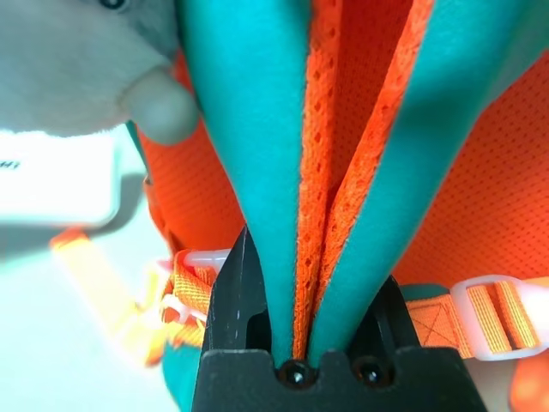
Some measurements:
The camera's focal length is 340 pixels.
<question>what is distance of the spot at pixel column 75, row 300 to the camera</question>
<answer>26.2 cm</answer>
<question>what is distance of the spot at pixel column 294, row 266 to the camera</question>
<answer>7.1 cm</answer>
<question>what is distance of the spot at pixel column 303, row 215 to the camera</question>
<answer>6.8 cm</answer>
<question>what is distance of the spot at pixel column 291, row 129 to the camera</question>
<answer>6.3 cm</answer>
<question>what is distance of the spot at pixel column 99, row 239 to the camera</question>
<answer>31.3 cm</answer>
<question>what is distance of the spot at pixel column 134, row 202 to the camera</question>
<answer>34.9 cm</answer>
